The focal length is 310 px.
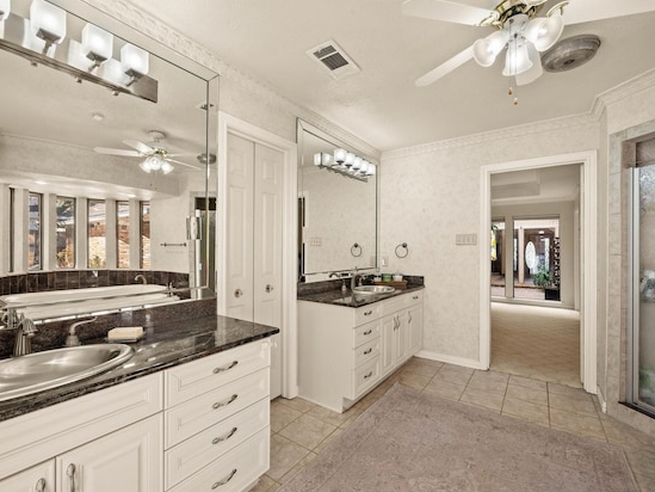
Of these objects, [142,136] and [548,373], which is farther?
[548,373]

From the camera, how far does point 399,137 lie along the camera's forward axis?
3463mm

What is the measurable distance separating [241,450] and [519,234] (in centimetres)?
906

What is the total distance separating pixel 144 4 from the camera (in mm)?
1580

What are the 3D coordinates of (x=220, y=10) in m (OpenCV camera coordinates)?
(-0.55, -1.21, 1.63)

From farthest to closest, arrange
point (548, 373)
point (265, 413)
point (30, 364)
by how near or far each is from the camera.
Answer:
point (548, 373) > point (265, 413) > point (30, 364)

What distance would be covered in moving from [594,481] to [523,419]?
645 millimetres

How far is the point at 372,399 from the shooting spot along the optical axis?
2616mm

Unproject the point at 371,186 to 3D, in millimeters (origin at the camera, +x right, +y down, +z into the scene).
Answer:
(536, -720, 3850)

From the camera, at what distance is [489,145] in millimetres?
3302

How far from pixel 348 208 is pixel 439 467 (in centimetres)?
241

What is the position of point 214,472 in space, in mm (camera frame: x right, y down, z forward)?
(-504, 1003, 1387)

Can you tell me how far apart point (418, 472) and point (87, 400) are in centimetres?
167

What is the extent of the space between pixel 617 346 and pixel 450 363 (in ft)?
4.83

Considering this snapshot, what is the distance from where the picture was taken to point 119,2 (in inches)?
61.1

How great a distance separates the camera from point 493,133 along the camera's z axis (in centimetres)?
327

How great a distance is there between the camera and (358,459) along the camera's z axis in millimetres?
1859

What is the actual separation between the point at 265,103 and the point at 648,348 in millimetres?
3326

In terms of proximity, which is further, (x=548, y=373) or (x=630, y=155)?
(x=548, y=373)

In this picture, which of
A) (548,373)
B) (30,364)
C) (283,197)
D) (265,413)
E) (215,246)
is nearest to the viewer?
(30,364)

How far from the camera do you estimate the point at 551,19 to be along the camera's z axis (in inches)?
51.2

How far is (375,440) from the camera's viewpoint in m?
2.04

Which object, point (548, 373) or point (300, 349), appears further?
point (548, 373)
